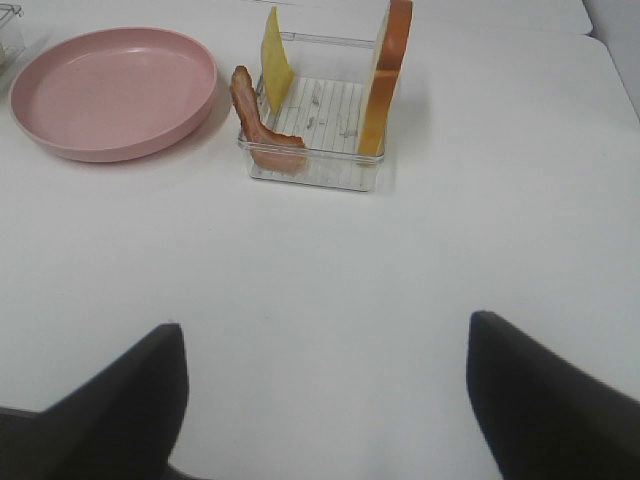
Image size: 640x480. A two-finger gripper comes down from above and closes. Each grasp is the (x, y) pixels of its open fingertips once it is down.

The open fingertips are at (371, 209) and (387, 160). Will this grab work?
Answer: No

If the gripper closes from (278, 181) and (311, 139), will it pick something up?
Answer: Yes

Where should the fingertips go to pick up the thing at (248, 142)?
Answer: [[292, 185], [317, 141]]

